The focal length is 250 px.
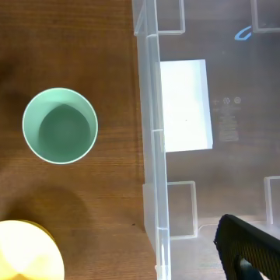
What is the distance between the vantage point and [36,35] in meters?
0.328

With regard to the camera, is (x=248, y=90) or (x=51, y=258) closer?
(x=51, y=258)

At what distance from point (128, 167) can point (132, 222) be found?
0.073 m

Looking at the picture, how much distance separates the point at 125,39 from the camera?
35.3 centimetres

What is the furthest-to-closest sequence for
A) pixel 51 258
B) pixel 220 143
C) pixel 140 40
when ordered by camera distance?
pixel 220 143
pixel 140 40
pixel 51 258

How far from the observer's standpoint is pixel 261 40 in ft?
1.275

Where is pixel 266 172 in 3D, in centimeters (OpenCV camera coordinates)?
(17.3, 4.5, 38.3)

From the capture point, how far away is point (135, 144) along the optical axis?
1.144 feet

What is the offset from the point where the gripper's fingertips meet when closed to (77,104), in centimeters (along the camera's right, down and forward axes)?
(-5.6, -7.6, 19.1)

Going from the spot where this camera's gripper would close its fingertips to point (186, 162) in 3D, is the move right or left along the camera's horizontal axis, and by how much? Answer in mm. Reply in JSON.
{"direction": "right", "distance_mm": 78}

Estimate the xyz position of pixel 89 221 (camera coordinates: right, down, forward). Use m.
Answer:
(-0.067, 0.109, 0.331)

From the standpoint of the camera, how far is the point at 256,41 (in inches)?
15.23

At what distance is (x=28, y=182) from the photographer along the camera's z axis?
0.316m

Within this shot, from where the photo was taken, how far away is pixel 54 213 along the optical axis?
32.1 cm

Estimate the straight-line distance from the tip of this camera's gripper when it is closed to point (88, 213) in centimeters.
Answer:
25.1

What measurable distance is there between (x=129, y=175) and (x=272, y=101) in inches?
8.95

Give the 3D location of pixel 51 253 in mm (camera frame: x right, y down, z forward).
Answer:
(-114, 147, 312)

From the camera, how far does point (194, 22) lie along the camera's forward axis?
1.212 ft

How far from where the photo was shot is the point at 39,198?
31.9cm

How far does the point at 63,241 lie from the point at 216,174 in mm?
226

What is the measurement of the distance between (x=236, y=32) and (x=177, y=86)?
0.382 ft

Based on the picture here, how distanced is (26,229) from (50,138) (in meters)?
0.121

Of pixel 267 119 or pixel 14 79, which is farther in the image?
pixel 267 119

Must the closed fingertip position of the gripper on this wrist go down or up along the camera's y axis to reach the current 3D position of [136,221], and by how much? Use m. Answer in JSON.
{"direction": "down", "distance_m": 0.076}

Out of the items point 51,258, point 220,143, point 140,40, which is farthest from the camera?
point 220,143

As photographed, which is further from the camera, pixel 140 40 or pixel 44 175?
pixel 140 40

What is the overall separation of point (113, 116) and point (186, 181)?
0.134 m
